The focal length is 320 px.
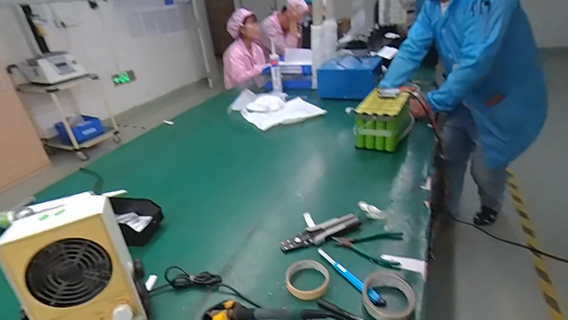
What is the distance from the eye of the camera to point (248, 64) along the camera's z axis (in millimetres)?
2187

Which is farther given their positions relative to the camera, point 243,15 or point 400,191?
point 243,15

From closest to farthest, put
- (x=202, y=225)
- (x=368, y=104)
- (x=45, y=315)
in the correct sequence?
(x=45, y=315)
(x=202, y=225)
(x=368, y=104)

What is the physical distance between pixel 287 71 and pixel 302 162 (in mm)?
856

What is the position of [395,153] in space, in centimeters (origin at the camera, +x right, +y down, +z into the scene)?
(36.5, -2.0, 104.1)

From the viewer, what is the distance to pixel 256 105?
1422 mm

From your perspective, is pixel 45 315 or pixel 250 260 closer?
pixel 45 315

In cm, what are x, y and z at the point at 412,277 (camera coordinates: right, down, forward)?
(24.7, 22.5, 61.1)

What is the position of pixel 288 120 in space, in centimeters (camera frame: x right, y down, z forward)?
(2.0, -17.1, 137.7)

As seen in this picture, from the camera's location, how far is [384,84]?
53.41 inches

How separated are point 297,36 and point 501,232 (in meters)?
1.805

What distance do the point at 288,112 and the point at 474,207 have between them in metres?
1.084

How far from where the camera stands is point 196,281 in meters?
0.643

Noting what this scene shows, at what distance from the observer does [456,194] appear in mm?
1601

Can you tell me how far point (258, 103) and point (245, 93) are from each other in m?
0.233

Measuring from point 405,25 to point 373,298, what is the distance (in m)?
2.504

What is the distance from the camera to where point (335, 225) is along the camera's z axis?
741 mm

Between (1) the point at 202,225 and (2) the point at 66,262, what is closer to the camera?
(2) the point at 66,262

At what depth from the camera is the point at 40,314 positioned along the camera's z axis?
0.467 meters

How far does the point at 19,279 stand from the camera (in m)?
0.449

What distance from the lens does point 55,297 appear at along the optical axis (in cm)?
47.7

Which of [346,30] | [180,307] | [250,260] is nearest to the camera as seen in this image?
[180,307]

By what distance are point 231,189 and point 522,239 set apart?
1636 mm
